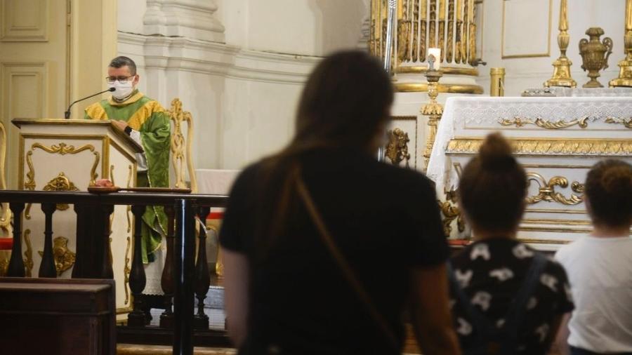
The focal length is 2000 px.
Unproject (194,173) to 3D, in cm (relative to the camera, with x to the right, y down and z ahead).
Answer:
(-86, -3, 1420)

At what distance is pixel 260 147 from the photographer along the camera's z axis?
63.4ft

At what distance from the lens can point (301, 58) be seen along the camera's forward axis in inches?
777

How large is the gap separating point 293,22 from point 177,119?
198 inches

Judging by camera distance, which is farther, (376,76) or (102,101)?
(102,101)

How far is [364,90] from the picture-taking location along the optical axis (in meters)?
3.73

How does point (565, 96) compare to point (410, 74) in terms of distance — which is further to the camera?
point (410, 74)

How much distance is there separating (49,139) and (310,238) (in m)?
7.26

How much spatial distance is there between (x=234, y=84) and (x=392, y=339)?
50.4 ft

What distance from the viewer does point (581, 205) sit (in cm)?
1398

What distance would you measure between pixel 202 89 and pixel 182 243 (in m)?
9.27

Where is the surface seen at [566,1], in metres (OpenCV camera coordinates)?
(2.18, -1.54, 17.43)

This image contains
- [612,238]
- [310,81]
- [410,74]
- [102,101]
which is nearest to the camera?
[310,81]

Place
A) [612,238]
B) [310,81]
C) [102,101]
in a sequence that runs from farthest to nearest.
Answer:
[102,101], [612,238], [310,81]

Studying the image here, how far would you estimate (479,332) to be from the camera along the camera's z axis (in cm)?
433

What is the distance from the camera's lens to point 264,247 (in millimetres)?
3676

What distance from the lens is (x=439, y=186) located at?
571 inches

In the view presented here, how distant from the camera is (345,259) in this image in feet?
11.9

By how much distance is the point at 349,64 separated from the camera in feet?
12.2

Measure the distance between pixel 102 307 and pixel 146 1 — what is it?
10.0 meters

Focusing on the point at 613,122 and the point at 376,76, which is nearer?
the point at 376,76

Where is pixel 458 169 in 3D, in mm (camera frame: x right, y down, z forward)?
(1018, -58, 14351)

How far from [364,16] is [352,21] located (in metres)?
0.15
